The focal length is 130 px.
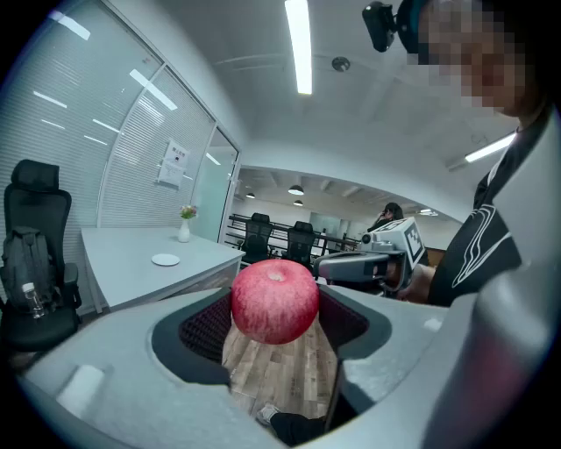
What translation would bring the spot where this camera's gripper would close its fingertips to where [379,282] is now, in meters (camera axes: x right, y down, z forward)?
(0.149, 0.040, 0.057)

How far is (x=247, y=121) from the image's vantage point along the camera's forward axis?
8.033 ft

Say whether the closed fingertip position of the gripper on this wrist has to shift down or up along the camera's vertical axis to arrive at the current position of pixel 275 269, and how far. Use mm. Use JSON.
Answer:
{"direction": "up", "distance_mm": 21}

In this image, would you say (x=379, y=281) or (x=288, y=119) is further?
(x=288, y=119)

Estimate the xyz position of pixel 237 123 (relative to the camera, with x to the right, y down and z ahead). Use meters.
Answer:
(-0.812, -1.941, 2.134)

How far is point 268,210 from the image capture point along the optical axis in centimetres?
511.5

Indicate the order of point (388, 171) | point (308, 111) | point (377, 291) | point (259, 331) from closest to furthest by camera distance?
point (259, 331) → point (377, 291) → point (388, 171) → point (308, 111)

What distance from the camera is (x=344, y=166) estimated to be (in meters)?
2.39

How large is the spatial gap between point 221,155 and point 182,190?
108.1 cm

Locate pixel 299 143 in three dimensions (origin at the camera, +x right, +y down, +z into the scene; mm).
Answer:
(431, -1712, 2555)

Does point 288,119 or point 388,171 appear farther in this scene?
point 288,119

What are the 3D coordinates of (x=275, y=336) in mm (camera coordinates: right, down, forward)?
(-2, 70, 67)

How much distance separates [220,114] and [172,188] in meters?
1.42

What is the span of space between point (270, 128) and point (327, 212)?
3.45 meters

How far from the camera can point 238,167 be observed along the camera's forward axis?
270.6 cm

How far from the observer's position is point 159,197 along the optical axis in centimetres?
114.6

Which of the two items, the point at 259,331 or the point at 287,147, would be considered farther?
the point at 287,147

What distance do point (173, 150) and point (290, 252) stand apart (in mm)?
2253

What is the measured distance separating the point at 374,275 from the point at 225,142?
9.106 ft

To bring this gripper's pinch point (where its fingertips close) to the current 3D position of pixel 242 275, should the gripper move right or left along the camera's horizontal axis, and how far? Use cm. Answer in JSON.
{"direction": "left", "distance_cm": 3.3}

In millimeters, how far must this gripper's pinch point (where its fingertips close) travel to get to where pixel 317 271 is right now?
78

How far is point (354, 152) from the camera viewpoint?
2373 mm

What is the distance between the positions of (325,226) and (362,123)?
3.49 metres

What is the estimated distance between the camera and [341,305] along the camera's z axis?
0.203 ft

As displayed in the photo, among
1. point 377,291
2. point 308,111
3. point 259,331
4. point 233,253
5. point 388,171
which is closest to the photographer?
point 259,331

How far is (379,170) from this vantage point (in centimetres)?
228.3

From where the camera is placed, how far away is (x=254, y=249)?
2.42m
